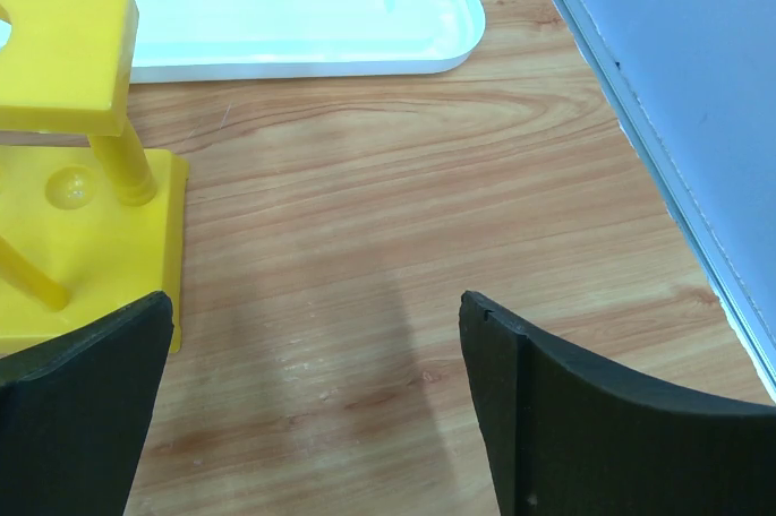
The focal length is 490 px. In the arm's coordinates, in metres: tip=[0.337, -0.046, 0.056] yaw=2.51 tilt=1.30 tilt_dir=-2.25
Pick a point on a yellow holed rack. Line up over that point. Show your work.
Yellow holed rack: pixel (73, 224)
Where the gripper would land: (302, 336)
Gap right in the image ~ -0.084 m
Gap up in the image ~ 0.032 m
Image right, in the arm's axes = (cos(yaw), sin(yaw)) = (cos(2.51), sin(2.51)) = (-0.807, 0.590)
Image up, in the arm's axes = (-sin(yaw), cos(yaw)) = (-0.590, -0.807)
Move = gap right * image right + gap up * image up = -0.084 * (-0.807, 0.590) + 0.032 * (-0.590, -0.807) = (0.049, -0.075) m
Target = tip + move = (0.337, -0.046) + (0.049, -0.075) = (0.386, -0.121) m
Distance to move = sqrt(0.049**2 + (-0.075)**2) = 0.090 m
Lined up to begin with (within 0.02 m)? 0.090 >= 0.02, so no
